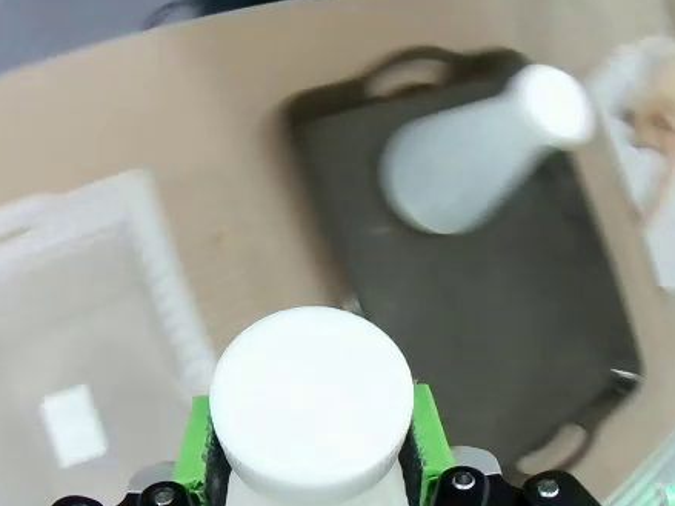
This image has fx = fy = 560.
From where the picture was taken, pixel 346,226 is about 46.6 cm away.
The camera's distance to pixel 655,279 comes out to 60.3 cm.
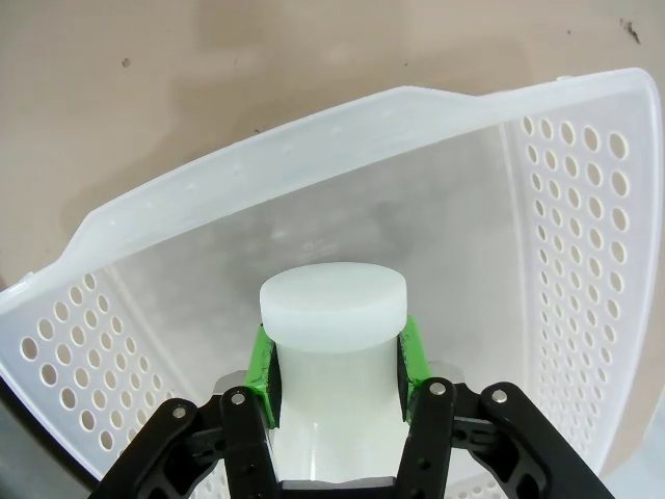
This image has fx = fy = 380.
From where the picture was taken, pixel 232,427 is about 8.9 cm away.
The camera's distance to pixel 323,395 comes out to 12.5 cm.
